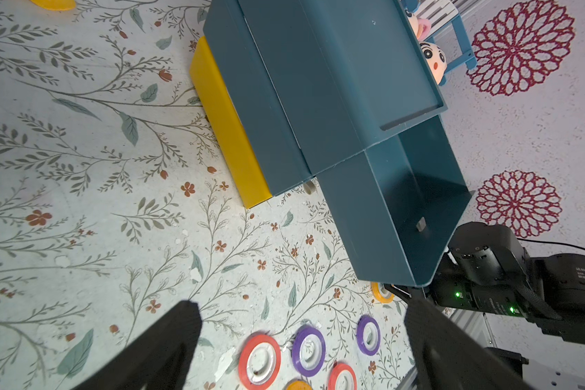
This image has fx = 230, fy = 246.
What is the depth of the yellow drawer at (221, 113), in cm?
26.9
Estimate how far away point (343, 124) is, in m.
0.17
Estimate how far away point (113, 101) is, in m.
0.27
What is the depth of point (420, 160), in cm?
32.6
